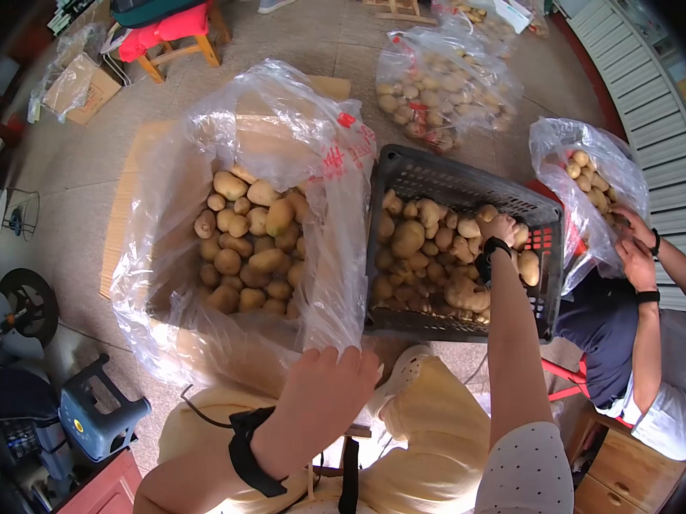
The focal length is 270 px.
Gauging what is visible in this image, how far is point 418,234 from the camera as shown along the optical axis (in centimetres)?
61.9

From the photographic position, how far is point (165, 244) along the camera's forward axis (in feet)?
1.320

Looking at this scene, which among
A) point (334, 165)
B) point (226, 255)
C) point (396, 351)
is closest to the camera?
point (334, 165)

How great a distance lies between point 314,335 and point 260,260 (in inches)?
7.72

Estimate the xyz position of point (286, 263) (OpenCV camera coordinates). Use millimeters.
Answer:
(-117, 14, 537)

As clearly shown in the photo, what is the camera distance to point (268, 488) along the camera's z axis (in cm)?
15.0

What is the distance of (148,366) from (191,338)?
0.513 ft

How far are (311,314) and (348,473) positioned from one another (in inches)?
13.28

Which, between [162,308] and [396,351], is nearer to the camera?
[162,308]

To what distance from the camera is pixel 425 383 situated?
499mm

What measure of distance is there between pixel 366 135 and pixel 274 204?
248 mm

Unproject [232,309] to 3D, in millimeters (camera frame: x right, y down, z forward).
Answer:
(-232, 107, 512)

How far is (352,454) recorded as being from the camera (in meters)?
0.437

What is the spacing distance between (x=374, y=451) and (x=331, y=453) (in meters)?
0.143

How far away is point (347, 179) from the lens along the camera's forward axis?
1.224 ft

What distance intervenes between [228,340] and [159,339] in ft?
0.498

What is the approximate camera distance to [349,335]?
0.375 m

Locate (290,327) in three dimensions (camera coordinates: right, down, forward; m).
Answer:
(-0.081, 0.108, 0.392)

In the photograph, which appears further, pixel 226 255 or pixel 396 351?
pixel 396 351

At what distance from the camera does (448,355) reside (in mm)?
722

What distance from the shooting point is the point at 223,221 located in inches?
20.97

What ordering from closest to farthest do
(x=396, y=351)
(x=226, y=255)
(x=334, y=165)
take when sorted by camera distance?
1. (x=334, y=165)
2. (x=226, y=255)
3. (x=396, y=351)
